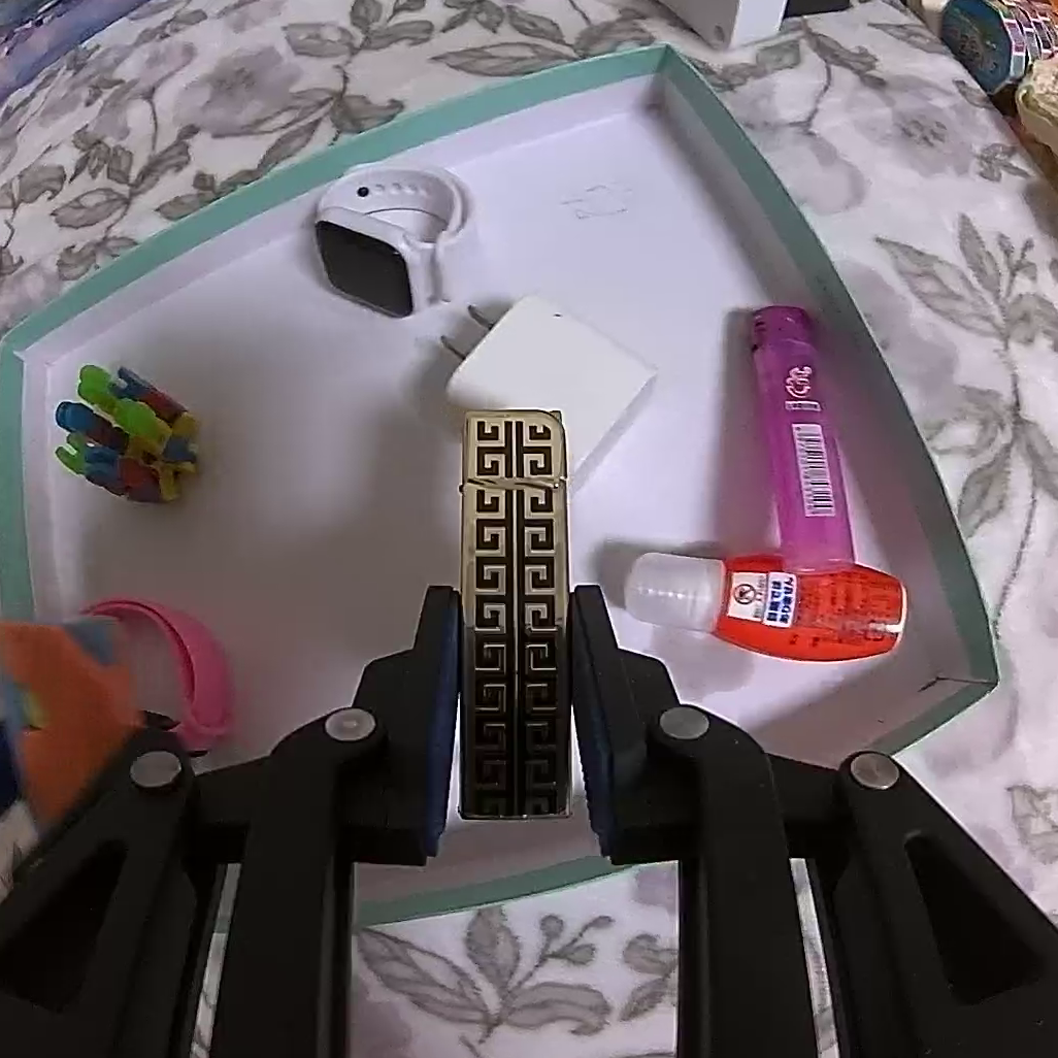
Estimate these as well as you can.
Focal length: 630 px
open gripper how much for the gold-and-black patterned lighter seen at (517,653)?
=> about 19mm
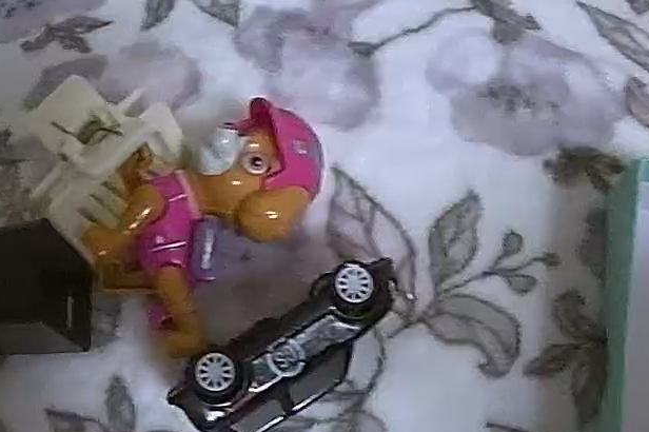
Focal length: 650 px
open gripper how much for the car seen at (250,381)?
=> about 25mm
